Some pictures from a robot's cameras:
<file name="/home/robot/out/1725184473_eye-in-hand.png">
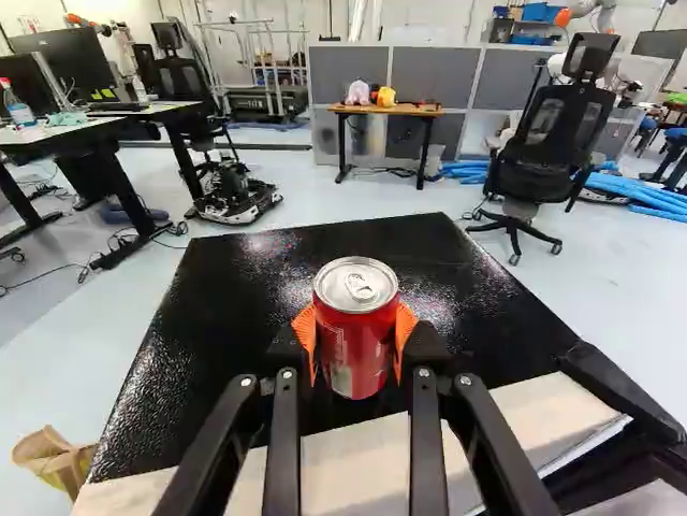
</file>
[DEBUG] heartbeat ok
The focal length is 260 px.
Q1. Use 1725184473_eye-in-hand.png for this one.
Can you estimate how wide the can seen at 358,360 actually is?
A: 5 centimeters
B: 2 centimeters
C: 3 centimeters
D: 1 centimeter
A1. A

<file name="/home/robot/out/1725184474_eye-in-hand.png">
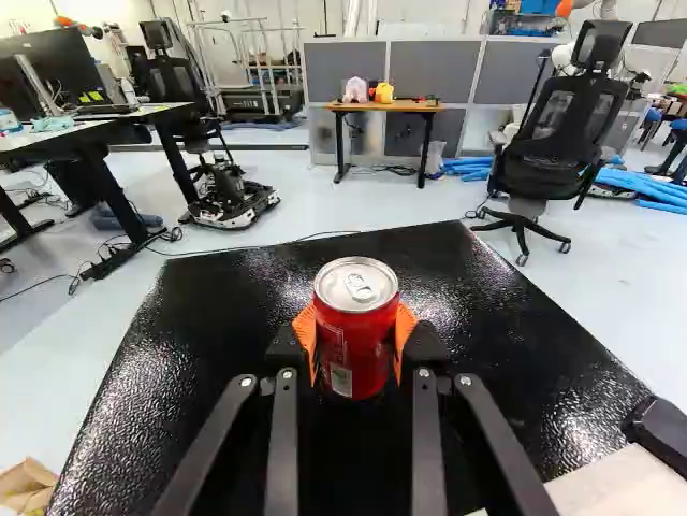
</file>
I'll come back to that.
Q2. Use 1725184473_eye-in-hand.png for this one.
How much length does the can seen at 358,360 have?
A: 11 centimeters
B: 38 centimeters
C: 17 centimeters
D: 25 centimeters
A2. A

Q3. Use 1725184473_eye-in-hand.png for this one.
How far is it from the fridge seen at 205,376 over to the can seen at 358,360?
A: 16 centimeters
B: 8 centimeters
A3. A

